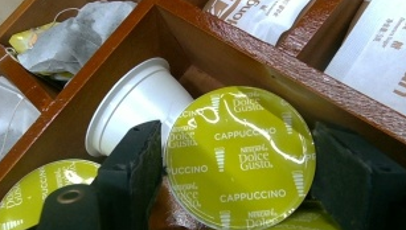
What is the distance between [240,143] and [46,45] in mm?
94

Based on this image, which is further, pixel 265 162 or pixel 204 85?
pixel 204 85

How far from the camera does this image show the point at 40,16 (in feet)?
0.495

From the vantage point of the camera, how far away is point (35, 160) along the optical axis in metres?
0.118

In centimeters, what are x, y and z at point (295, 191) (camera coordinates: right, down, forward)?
(2.6, 2.2, 8.0)

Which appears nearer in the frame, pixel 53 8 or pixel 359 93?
pixel 359 93

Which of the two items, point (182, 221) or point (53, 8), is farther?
point (53, 8)

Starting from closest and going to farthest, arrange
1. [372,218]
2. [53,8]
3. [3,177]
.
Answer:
[372,218] → [3,177] → [53,8]

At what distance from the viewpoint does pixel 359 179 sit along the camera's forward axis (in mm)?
66

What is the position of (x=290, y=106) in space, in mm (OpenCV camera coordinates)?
(29, -3, 93)

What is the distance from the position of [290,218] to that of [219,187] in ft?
0.083

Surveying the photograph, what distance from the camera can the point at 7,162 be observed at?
114mm

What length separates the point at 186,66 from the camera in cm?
15.8

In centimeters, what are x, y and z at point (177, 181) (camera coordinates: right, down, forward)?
(-0.8, 2.1, 8.9)

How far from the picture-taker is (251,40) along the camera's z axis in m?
0.100

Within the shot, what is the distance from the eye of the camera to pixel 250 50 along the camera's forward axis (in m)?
0.098

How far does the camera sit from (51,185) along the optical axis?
11.6 cm

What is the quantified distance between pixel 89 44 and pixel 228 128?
0.076 meters

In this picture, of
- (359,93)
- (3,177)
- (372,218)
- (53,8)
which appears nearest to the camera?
(372,218)

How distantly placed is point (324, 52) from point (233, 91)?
3.7cm

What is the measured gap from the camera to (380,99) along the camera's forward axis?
0.092m

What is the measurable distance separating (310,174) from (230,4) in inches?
3.39

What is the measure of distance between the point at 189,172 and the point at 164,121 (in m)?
0.026
